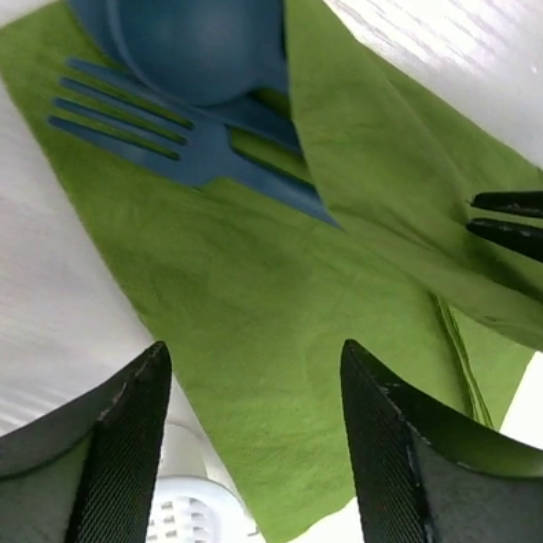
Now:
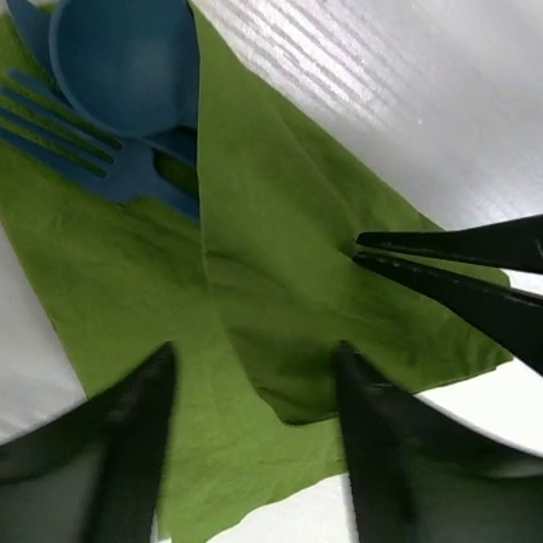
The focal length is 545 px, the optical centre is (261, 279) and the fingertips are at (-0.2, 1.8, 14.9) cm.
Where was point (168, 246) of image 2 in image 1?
[251, 228]
